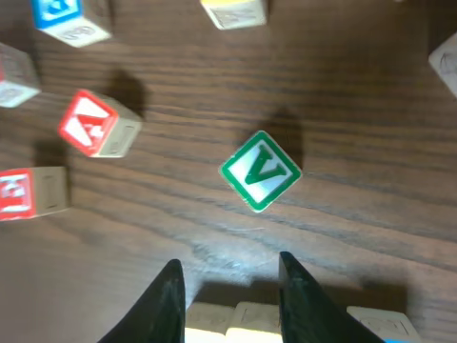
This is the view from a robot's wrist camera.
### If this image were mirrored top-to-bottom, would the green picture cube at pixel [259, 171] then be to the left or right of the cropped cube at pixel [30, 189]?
right

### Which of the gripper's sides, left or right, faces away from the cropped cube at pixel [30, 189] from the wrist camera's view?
right

